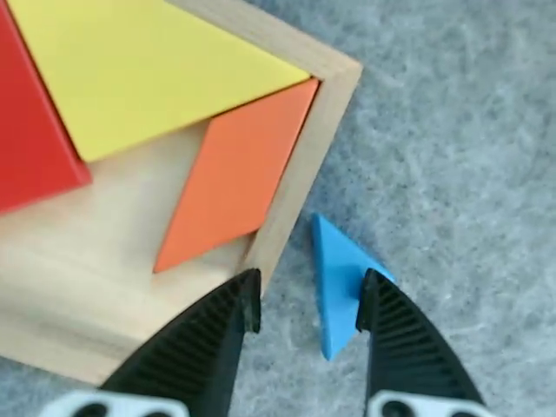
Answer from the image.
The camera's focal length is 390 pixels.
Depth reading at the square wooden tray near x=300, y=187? Around 0.118m.
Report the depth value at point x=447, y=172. Around 0.130m.
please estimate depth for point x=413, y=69 Around 0.125m.
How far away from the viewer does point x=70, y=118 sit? Around 0.104m.
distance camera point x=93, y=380 Around 0.120m.
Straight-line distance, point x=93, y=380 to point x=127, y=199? Around 0.056m.
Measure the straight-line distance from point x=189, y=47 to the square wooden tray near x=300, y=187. Around 0.049m.
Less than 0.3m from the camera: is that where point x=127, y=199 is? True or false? True.
